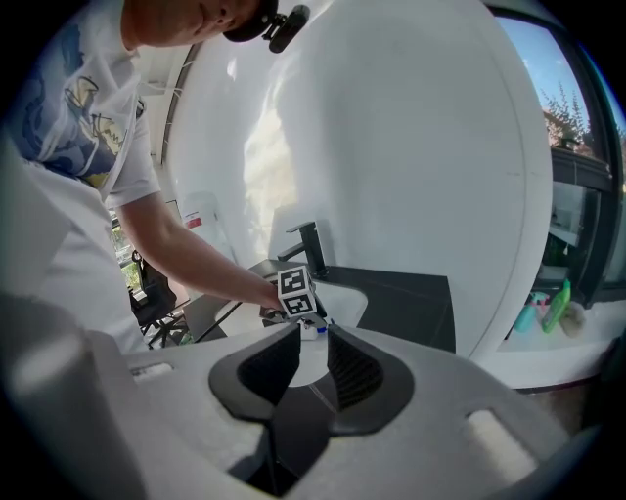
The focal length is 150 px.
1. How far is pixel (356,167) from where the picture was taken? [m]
0.360 meters
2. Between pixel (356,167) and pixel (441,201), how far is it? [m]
0.232 meters
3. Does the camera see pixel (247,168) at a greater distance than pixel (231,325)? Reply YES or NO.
YES
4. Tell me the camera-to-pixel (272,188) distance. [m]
0.556 meters
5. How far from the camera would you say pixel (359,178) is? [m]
0.369 meters
